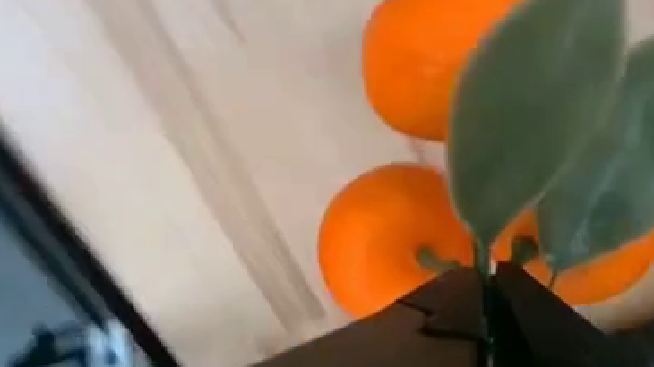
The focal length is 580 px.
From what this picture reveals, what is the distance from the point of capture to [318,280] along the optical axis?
1.053 feet

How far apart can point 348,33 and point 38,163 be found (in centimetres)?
16.4

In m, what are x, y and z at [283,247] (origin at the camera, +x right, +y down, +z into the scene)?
(-0.021, 0.034, 0.314)

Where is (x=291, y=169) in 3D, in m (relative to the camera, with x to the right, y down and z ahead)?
(-0.016, -0.007, 0.293)

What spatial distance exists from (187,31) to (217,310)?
0.154 m

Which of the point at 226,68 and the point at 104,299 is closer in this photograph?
the point at 226,68

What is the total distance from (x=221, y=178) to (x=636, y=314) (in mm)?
244

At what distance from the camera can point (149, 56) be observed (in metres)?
0.275

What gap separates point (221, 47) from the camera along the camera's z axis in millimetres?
270

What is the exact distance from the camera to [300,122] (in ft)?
0.924

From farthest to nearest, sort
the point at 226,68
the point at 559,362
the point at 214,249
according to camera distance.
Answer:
the point at 214,249
the point at 226,68
the point at 559,362

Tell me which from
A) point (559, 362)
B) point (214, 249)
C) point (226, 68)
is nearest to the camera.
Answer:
point (559, 362)

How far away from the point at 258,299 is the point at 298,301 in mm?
22

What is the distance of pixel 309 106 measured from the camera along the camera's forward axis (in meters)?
0.277

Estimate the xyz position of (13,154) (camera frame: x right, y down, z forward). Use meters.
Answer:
(-0.148, -0.013, 0.303)

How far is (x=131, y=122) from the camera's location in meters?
0.290

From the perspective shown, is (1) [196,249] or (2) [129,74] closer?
(2) [129,74]

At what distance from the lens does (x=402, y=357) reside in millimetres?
65

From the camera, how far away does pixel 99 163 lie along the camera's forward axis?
0.301 m

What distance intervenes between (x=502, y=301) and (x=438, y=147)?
19.8 cm

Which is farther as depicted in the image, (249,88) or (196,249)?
(196,249)

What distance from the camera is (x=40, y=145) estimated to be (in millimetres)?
300

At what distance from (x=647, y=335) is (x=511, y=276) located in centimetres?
27.0
